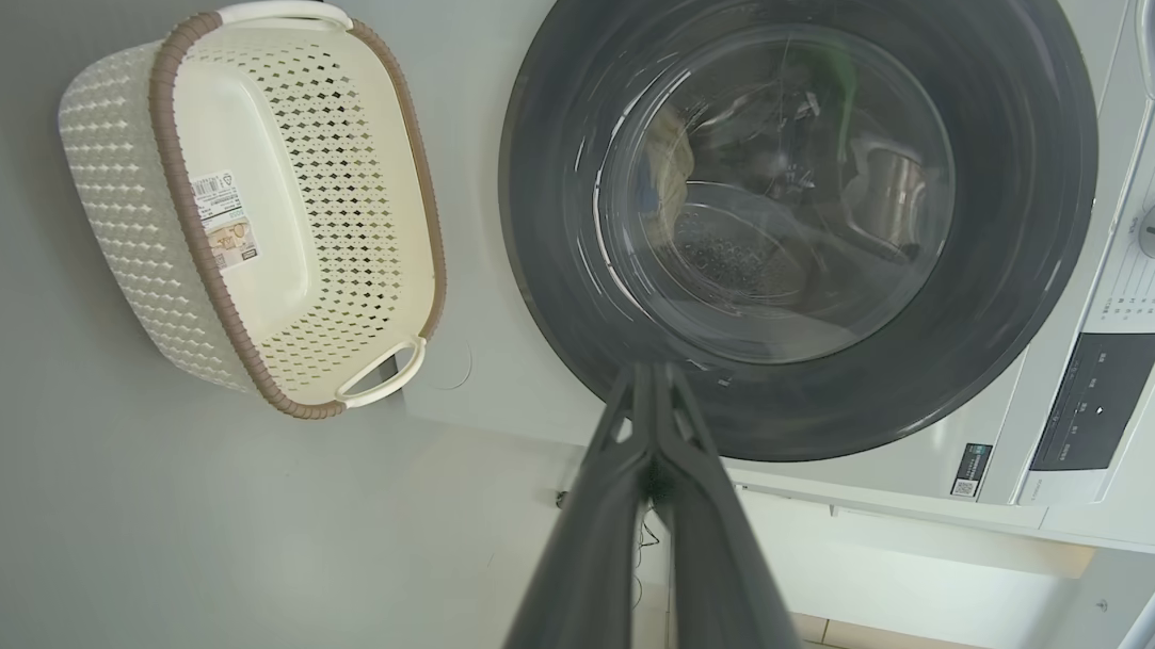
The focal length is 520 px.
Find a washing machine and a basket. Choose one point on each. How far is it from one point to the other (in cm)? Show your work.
Washing machine: pixel (840, 158), depth ~ 45.7 cm
Basket: pixel (243, 140), depth ~ 43.9 cm
Difference across the image ~ 52.0 cm
Depth difference = 45.7 - 43.9 = 1.8 cm
Straight-line distance = sqrt(difference across the image**2 + depth difference**2) = sqrt(52.0**2 + 1.8**2) = 52.0 cm
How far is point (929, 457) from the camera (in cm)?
50.9
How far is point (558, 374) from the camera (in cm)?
55.6
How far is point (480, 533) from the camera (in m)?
0.94
